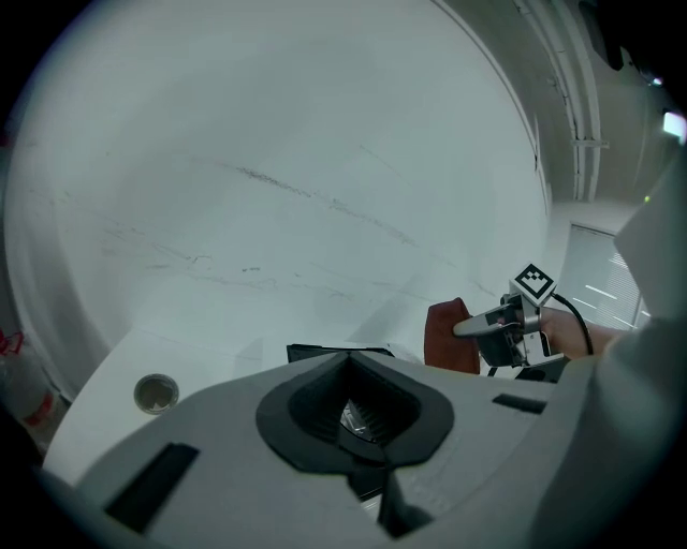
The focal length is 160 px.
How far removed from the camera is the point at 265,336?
0.867ft

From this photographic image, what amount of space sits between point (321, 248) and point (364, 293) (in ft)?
0.406

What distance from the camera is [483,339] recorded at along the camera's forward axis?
21.8cm

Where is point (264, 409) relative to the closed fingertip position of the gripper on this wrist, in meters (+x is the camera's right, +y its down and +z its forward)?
(-0.037, -0.004, -0.065)

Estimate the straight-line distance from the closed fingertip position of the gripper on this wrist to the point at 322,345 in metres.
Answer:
0.185

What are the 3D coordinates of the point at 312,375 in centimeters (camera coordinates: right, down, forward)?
(-1.6, 5.1, 7.3)

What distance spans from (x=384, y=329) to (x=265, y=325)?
26.1cm

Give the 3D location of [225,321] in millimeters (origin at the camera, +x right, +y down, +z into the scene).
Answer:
(-200, 79, 230)

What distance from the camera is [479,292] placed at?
0.524m

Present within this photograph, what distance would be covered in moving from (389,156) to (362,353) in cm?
31.0

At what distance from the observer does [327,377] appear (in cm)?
7.8

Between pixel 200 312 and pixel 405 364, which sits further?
pixel 200 312

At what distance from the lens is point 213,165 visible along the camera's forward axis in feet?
0.528

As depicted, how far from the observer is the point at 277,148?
186 millimetres

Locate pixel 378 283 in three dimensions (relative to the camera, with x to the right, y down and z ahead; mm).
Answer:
(66, 19, 320)

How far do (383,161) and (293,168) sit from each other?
155mm

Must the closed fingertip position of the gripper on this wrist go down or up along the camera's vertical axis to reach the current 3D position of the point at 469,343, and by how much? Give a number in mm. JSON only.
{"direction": "down", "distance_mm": 64}

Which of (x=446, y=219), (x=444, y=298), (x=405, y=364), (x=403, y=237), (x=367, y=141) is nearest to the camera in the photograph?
(x=405, y=364)

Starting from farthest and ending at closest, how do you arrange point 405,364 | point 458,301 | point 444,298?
point 444,298 > point 458,301 > point 405,364

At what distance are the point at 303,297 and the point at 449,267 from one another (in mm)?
380

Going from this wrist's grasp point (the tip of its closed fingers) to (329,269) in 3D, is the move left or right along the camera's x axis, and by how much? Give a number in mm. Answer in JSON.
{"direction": "left", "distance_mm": 36}

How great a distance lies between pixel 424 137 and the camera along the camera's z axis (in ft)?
0.845

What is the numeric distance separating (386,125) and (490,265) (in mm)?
605

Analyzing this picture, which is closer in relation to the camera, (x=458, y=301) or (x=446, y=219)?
(x=458, y=301)

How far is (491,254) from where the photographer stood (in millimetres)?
487

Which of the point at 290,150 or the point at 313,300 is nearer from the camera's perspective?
the point at 290,150

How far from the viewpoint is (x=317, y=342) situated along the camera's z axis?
0.274 meters
